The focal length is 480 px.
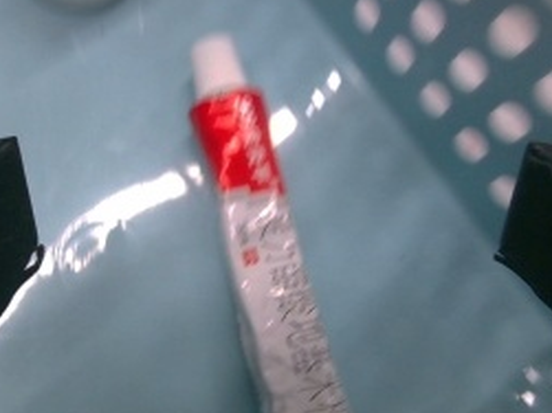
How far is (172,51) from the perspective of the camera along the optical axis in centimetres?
14.4

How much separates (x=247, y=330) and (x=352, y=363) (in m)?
0.033

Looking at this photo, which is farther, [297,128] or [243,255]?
[297,128]

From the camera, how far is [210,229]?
0.136 meters

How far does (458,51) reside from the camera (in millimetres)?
111

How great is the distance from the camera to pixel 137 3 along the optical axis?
0.479 feet

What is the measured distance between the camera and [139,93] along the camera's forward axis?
0.461 feet

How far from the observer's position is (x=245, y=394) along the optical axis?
0.423 ft

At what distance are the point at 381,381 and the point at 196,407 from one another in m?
0.051

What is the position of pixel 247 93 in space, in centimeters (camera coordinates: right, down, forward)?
(-0.8, -2.9, 12.3)

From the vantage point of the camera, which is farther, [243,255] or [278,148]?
[278,148]

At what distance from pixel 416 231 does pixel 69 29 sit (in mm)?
122

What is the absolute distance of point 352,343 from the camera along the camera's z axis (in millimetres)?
134

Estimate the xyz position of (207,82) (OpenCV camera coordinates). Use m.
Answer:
(-0.018, -0.033, 0.125)

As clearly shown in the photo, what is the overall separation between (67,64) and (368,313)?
0.115 meters

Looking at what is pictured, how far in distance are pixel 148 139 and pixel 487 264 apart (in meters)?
0.105

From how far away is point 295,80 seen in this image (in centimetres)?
14.7

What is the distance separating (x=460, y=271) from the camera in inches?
5.57

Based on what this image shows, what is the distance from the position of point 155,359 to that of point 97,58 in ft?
0.298

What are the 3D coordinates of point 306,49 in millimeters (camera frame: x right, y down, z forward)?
(9, -49, 149)

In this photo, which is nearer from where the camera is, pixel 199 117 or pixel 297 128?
pixel 199 117
